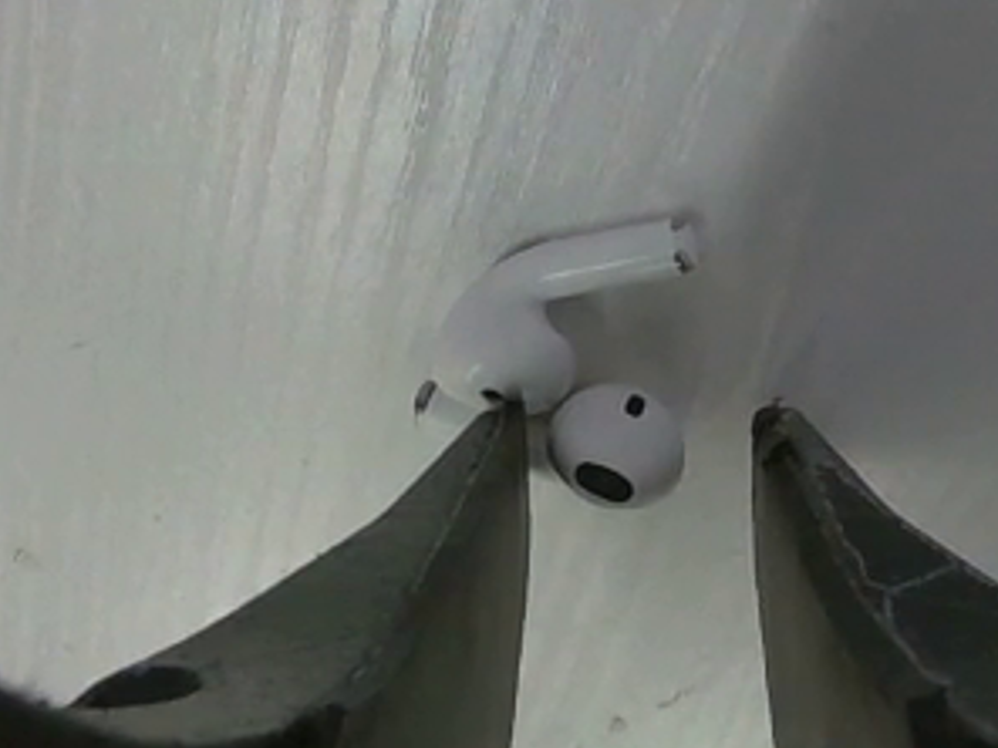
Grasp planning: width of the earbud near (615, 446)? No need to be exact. 15 mm
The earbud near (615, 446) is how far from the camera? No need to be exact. 146 mm
